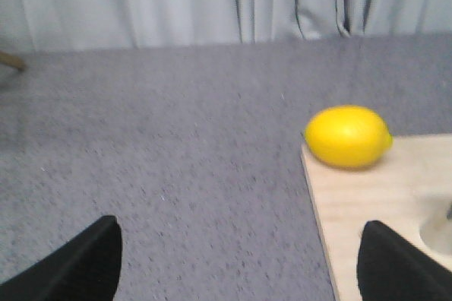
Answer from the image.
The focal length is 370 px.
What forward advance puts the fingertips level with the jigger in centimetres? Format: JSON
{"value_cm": 18.1}

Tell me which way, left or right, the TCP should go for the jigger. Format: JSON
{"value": "right"}

